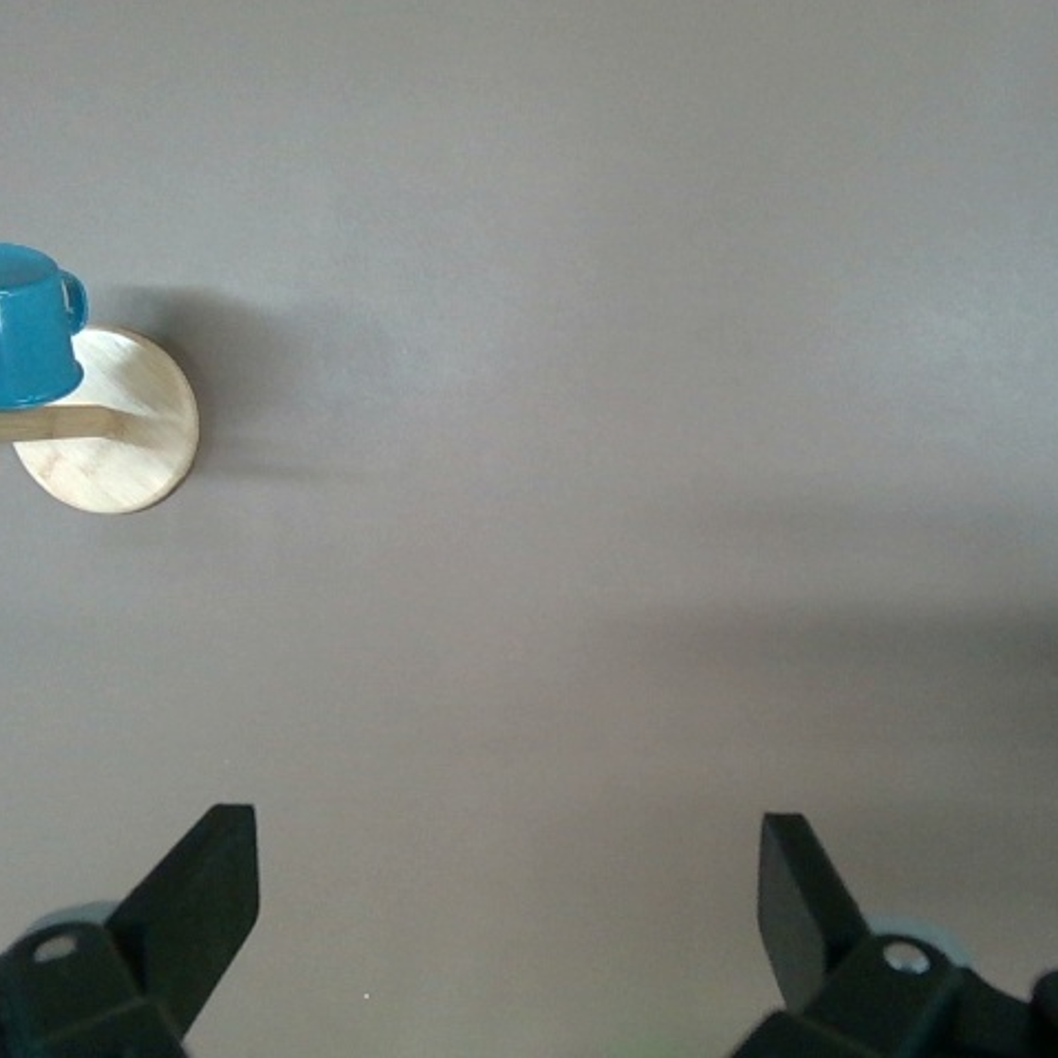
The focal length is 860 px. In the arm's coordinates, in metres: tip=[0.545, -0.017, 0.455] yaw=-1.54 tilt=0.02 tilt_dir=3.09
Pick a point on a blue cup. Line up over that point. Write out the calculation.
Blue cup: at (5, 312)
Where the gripper would land: (551, 555)
Offset right in the picture ≈ -0.277 m
Offset up in the picture ≈ 0.156 m
Picture right, in the arm's axes = (cos(yaw), sin(yaw)) = (cos(-1.54), sin(-1.54)) = (0.031, -1.000)
Picture up, in the arm's axes = (-sin(yaw), cos(yaw)) = (1.000, 0.031)
Move = offset right × picture right + offset up × picture up = -0.277 × (0.031, -1.000) + 0.156 × (1.000, 0.031) = (0.147, 0.282) m
New position = tip + move = (0.545, -0.017) + (0.147, 0.282) = (0.692, 0.265) m
Length of the move = √(0.147² + 0.282²) = 0.318 m
Lined up already (within 0.02 m)? 0.318 ≥ 0.02, so no
